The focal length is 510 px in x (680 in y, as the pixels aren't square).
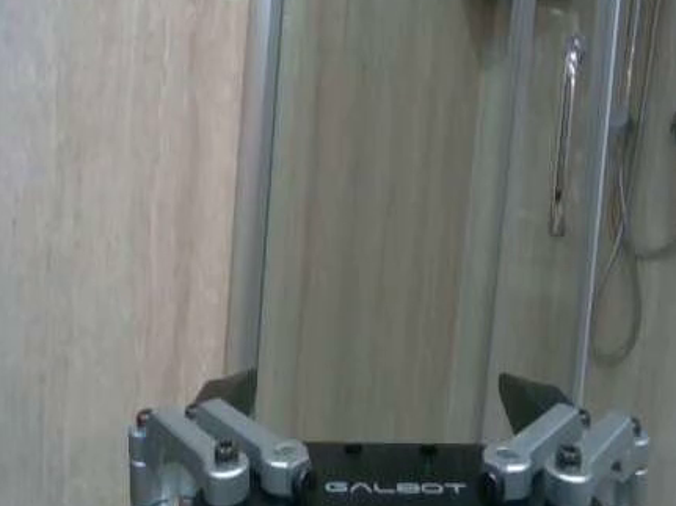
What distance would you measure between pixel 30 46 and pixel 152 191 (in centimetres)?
17.0

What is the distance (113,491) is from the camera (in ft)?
2.029

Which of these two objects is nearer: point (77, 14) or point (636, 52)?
point (77, 14)

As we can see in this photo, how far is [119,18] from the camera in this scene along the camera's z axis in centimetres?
55.7

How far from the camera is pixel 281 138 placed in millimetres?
703

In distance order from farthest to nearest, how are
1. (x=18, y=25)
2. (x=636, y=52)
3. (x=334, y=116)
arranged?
(x=636, y=52)
(x=334, y=116)
(x=18, y=25)

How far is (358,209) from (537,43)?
9.52 inches

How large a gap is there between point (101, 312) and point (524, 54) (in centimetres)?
50.2

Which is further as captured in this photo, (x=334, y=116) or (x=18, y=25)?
(x=334, y=116)

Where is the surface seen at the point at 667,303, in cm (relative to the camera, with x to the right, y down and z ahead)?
(72.1, 8.2, 109.2)

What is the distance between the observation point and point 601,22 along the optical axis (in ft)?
1.632

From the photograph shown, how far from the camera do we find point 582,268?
20.05 inches

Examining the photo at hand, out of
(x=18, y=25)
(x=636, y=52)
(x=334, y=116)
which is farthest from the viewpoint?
(x=636, y=52)

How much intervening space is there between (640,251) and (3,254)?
1.175 meters

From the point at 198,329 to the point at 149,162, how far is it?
18.0cm

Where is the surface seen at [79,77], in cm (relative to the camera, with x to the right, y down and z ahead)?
(-26.7, -13.7, 53.3)

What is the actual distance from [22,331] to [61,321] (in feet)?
0.122

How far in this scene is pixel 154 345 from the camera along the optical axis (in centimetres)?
64.0

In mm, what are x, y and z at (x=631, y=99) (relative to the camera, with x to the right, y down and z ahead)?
(672, -263, 1129)

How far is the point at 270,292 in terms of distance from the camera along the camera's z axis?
0.717m

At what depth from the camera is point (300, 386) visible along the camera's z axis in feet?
2.339

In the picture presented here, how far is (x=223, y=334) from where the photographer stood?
2.365ft

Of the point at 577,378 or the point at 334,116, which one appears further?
the point at 334,116
